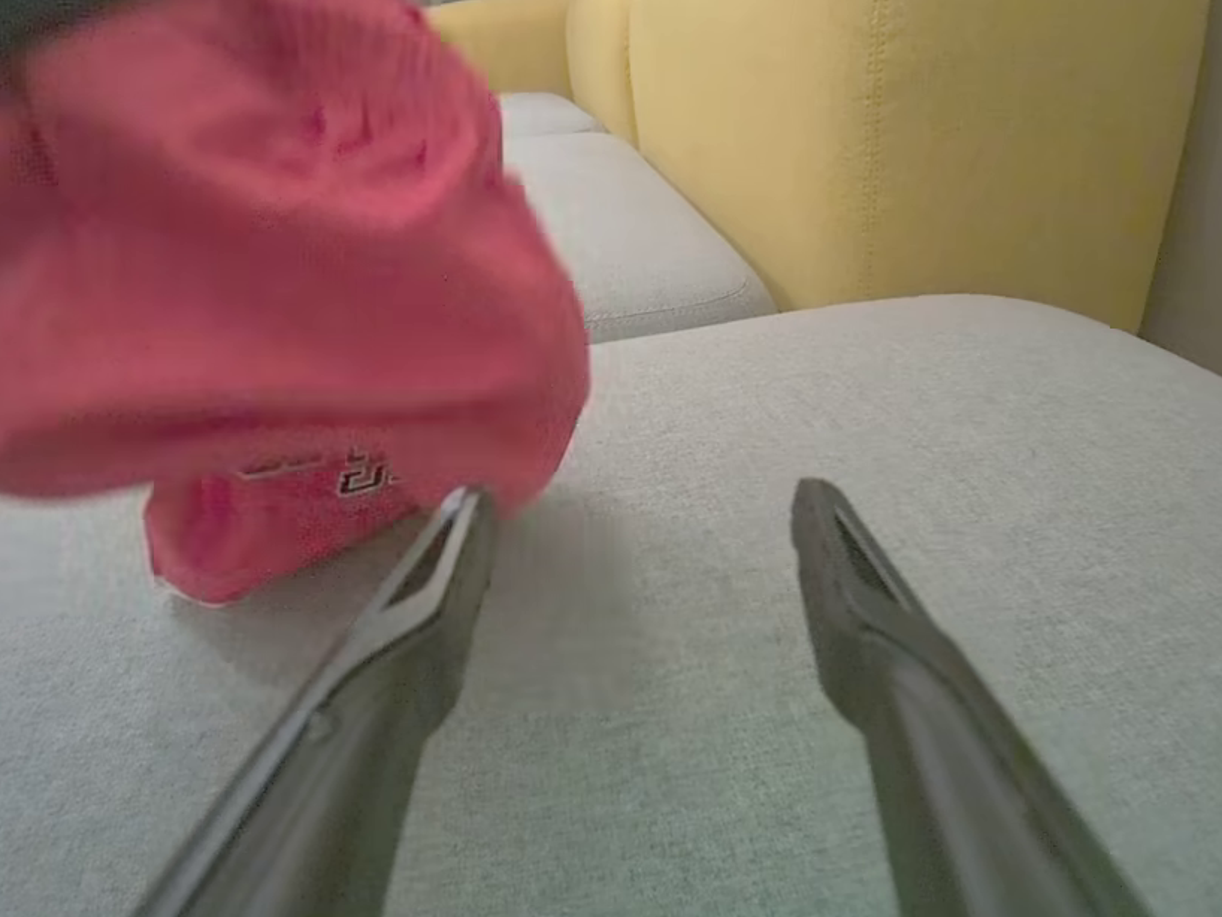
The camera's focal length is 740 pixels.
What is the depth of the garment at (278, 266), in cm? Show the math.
Actual size ≈ 13.3 cm
Edge pixels: (24, 495), (482, 84)
Size in pixels = √((482 - 24)² + (495 - 84)²) = 615 px
Depth = focal length · actual size / size in pixels = 740 · 13.3 / 615 = 16.0 cm
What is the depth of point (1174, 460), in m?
0.295
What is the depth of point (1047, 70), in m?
0.546
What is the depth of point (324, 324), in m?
0.160
